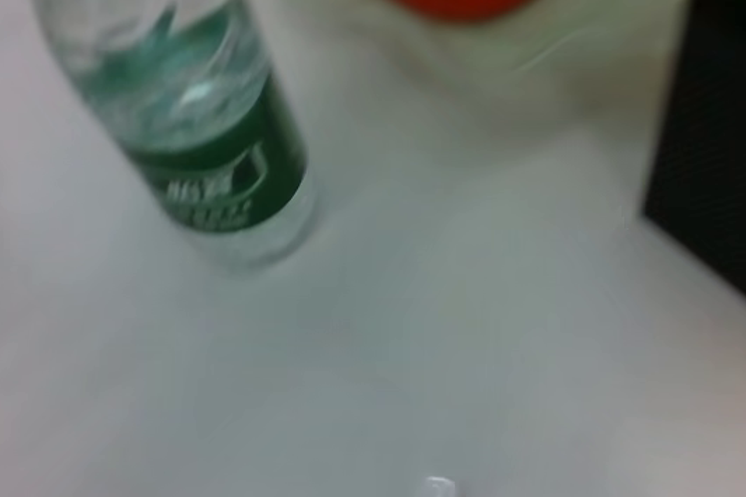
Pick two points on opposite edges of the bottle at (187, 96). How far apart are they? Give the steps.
Physical size: about 5.4 cm
Opposite edges: (107, 129), (270, 63)
Apparent size = sqrt((270 - 107)^2 + (129 - 63)^2) = 176 px
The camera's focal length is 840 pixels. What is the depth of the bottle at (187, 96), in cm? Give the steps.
Distance = focal length * physical size / apparent size = 840 * 5.4 / 176 = 25.8 cm
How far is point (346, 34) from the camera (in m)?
0.375
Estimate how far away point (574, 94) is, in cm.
34.4
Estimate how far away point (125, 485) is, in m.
0.294
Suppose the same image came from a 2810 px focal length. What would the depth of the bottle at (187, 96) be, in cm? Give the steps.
Distance = focal length * physical size / apparent size = 2810 * 5.4 / 176 = 86.2 cm
